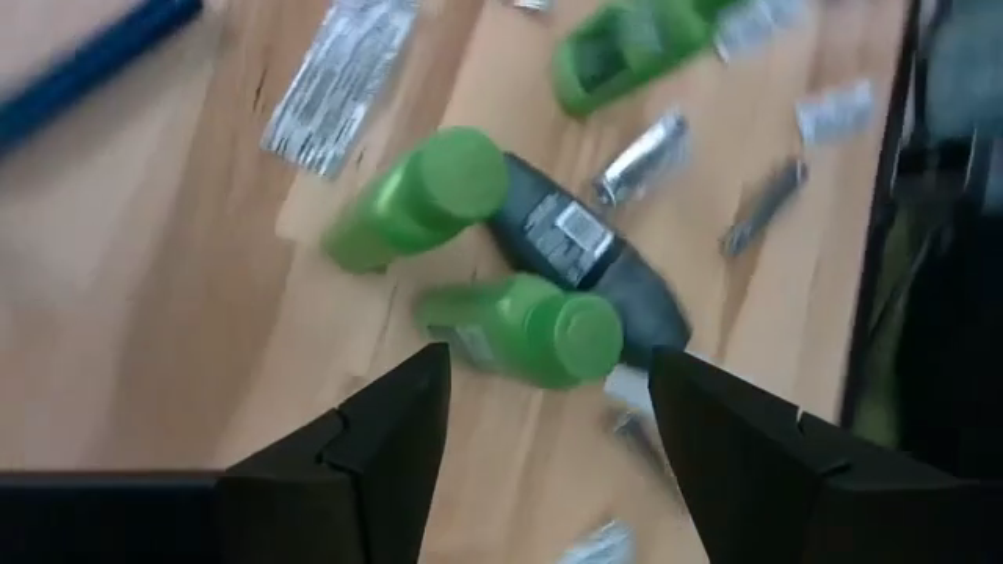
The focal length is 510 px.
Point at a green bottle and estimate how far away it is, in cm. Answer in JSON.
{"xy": [441, 190], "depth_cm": 11.2}
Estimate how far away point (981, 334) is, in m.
0.339
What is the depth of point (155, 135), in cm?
16.6
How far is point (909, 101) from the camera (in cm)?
37.9
